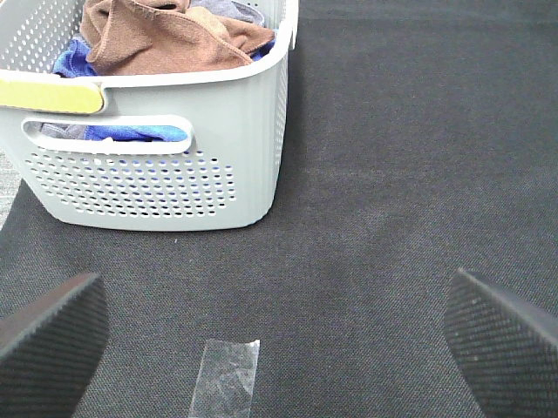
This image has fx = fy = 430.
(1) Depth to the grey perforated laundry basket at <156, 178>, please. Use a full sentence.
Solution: Along the camera's viewing axis, the grey perforated laundry basket at <156, 178> is 35.4 cm out.
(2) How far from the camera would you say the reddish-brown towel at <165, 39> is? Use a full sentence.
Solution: The reddish-brown towel at <165, 39> has a depth from the camera of 45.9 cm.
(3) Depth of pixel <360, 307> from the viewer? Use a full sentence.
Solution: The estimated depth of pixel <360, 307> from the camera is 37.5 cm.
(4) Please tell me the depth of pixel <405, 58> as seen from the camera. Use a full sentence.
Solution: Pixel <405, 58> has a depth from the camera of 61.5 cm.
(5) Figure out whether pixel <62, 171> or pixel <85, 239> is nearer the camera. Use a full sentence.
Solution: Between pixel <85, 239> and pixel <62, 171>, the one more in the foreground is pixel <62, 171>.
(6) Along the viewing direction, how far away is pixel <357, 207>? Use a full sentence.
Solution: The depth at pixel <357, 207> is 44.5 cm.
